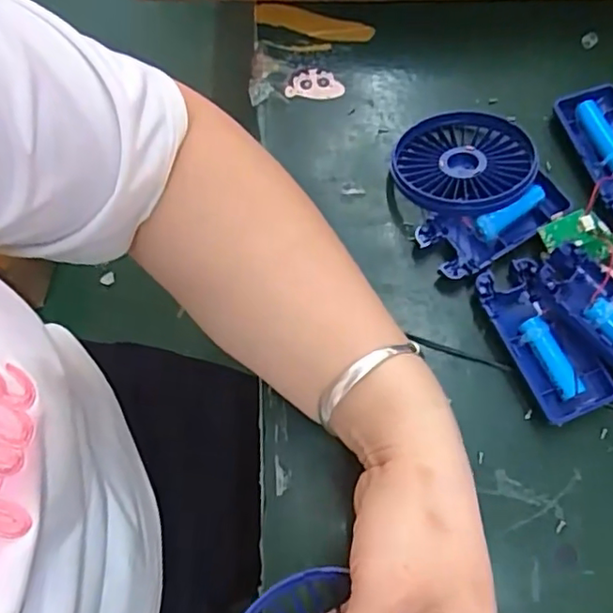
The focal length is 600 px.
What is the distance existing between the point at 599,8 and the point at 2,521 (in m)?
0.48

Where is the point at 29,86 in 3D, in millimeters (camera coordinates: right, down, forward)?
(-107, -85, 243)

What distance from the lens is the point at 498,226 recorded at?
1.191 feet

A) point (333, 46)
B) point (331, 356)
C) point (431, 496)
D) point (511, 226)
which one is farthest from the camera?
point (333, 46)

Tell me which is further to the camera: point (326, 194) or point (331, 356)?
point (326, 194)

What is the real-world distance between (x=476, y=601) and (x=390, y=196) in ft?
0.80

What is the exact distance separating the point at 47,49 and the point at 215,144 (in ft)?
0.31

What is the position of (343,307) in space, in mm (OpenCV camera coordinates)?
(18, 1, 288)

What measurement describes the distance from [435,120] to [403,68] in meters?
0.06

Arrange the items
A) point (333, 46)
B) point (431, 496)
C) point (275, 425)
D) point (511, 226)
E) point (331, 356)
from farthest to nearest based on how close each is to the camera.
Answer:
point (333, 46), point (511, 226), point (275, 425), point (331, 356), point (431, 496)

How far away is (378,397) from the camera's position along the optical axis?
0.27m

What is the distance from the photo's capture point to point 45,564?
275 millimetres

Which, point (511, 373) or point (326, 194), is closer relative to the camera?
point (511, 373)

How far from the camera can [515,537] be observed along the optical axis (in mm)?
308

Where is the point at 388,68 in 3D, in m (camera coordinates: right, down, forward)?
(0.058, -0.165, 0.423)

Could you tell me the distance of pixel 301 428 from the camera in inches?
13.18

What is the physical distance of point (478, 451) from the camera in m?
0.32

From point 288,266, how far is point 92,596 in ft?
0.73

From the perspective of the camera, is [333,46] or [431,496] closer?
[431,496]

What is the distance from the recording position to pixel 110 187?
0.28m

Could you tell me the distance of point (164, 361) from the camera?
21.26 inches

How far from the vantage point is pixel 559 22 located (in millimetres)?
437

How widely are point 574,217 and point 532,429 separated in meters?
0.13
